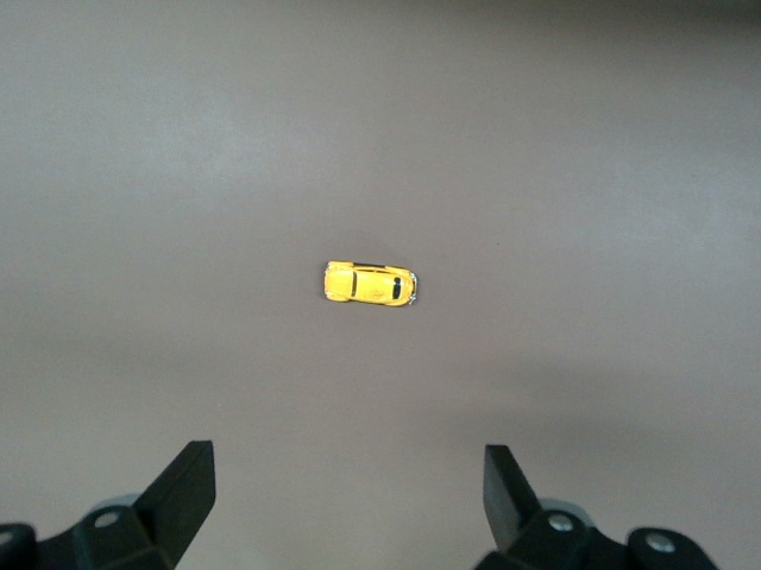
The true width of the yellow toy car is 4.4 centimeters.
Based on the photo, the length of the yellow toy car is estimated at 10.7 centimeters.
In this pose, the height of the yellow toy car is 3.9 centimeters.
